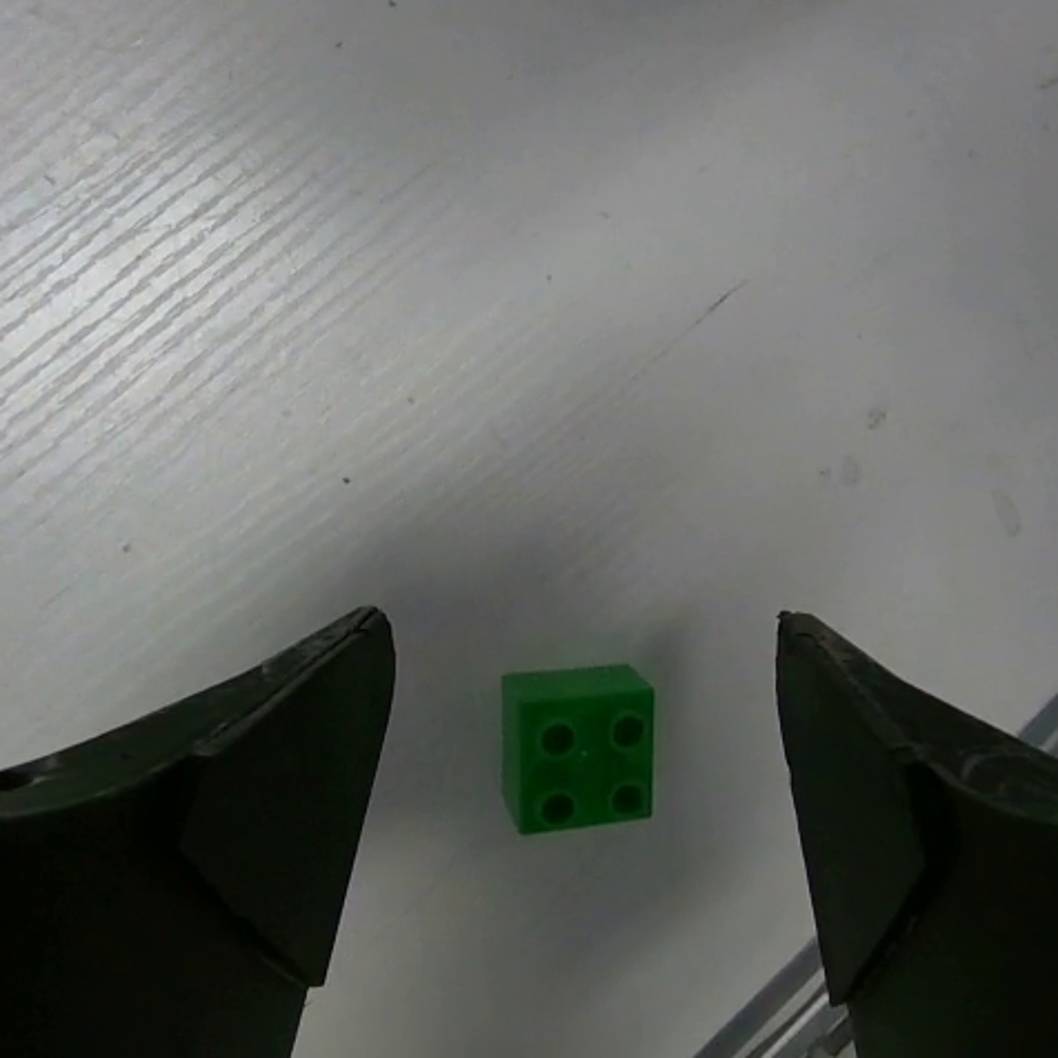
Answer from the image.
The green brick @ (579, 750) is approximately 3.4 centimeters in width.
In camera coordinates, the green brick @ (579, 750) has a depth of 19.4 centimeters.
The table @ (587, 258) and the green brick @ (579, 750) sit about 11.0 centimeters from each other.
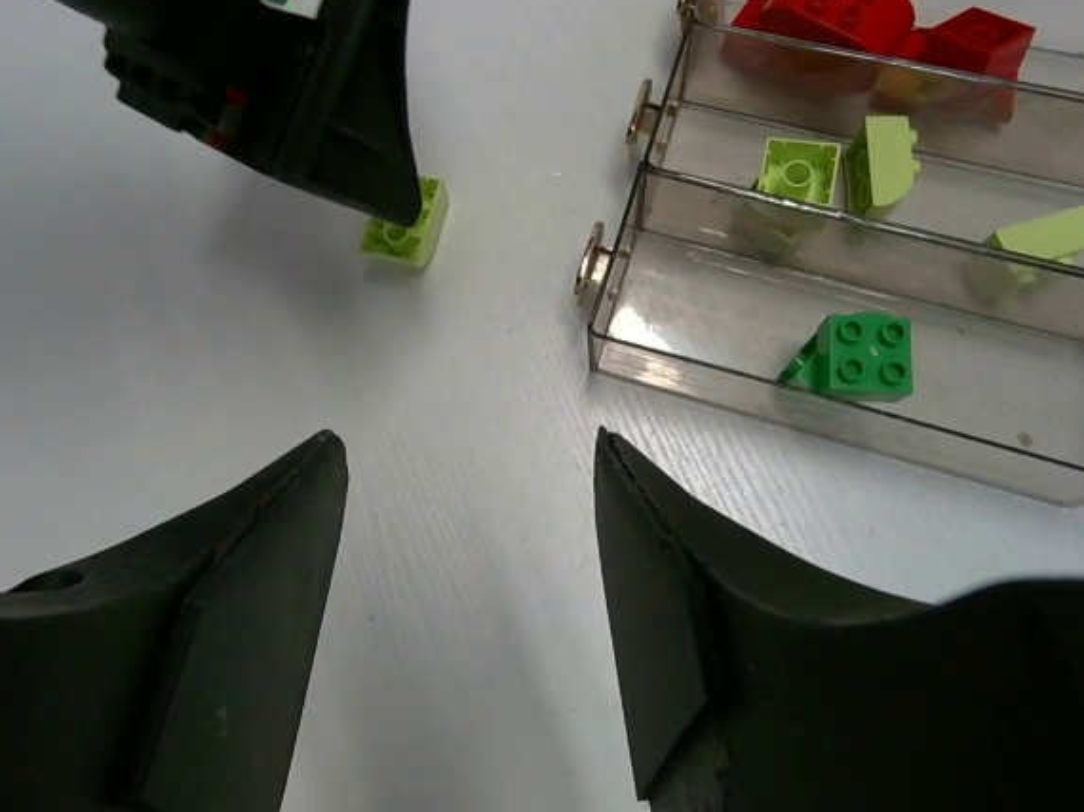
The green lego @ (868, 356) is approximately 4.8 centimeters in width.
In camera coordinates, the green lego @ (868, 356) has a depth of 29.6 centimeters.
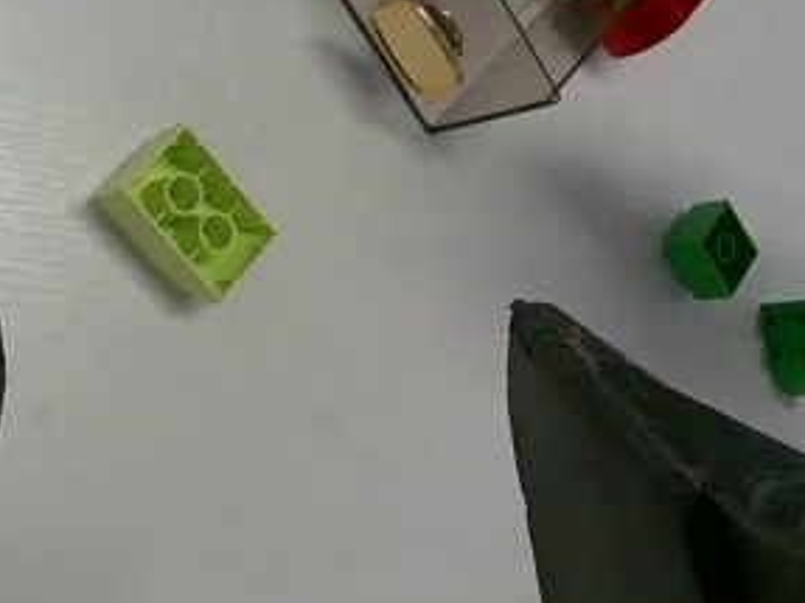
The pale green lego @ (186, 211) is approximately 3.6 centimeters in width.
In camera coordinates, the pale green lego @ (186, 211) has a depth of 33.7 centimeters.
